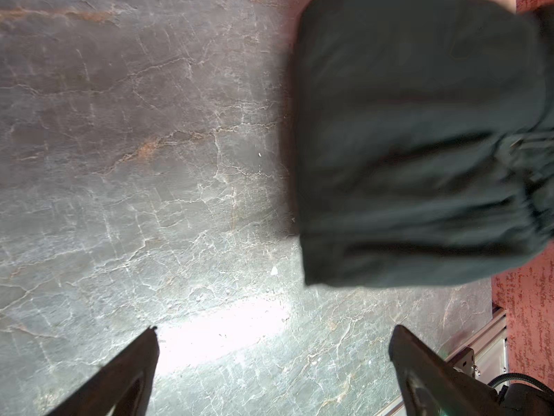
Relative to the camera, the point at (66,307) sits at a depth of 0.17 m.
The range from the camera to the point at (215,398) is 0.23 m.
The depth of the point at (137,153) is 0.20 m.
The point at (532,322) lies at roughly 0.58 m from the camera.
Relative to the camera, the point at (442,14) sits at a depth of 0.20 m.
